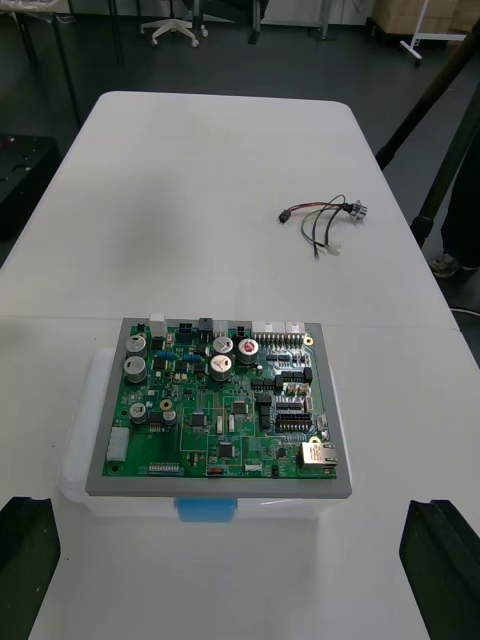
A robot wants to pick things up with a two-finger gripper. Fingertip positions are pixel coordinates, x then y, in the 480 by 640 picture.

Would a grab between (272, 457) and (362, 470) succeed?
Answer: Yes

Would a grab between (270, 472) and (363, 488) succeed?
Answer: No

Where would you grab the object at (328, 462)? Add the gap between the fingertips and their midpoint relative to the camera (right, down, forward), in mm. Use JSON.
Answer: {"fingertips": [[298, 434], [337, 481]], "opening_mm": 43, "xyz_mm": [62, 102, 294]}

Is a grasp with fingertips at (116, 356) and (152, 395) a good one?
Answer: No

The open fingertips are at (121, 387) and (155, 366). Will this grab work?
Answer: Yes

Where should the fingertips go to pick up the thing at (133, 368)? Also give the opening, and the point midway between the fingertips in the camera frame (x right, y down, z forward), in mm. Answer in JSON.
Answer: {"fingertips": [[114, 373], [159, 372]], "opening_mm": 38, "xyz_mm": [-82, 44, 332]}

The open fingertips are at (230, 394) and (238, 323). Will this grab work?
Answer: No

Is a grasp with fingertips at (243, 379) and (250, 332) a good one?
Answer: Yes

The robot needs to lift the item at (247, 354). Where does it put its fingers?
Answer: [[200, 359], [268, 364]]

